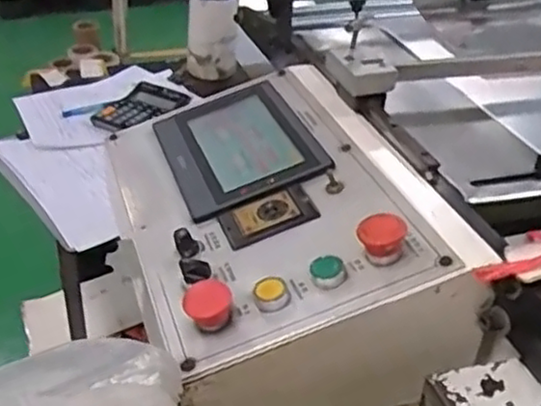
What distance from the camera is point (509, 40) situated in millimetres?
1069

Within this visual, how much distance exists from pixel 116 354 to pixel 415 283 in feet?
0.78

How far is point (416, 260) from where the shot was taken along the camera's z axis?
582 millimetres

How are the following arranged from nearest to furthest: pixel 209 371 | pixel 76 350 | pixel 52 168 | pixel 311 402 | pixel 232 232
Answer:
pixel 76 350, pixel 209 371, pixel 311 402, pixel 232 232, pixel 52 168

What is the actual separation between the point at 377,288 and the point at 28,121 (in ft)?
2.67

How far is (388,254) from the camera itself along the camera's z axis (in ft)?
1.91

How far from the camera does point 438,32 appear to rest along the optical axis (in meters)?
1.02

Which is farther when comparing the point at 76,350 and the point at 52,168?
the point at 52,168

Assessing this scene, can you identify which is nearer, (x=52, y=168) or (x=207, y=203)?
(x=207, y=203)

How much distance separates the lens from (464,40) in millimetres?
1040

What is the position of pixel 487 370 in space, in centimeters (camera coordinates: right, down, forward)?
(16.9, 13.2, 57.6)

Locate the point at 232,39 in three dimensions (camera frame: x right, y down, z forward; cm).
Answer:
(-7.2, -30.9, 135.6)

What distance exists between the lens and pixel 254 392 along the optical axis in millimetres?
570

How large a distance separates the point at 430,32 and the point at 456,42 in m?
0.05

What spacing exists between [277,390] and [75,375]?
17.2 cm

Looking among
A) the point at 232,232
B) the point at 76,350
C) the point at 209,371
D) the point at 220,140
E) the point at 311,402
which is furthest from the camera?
the point at 220,140

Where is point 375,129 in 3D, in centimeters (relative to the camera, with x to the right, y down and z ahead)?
(11.3, -8.0, 79.6)

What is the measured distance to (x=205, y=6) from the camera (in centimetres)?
128.4

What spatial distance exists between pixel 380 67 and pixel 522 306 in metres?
0.31

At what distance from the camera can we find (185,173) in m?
0.76

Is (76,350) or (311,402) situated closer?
(76,350)

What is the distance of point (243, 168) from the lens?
0.74 metres

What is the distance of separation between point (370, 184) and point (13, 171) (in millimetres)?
600
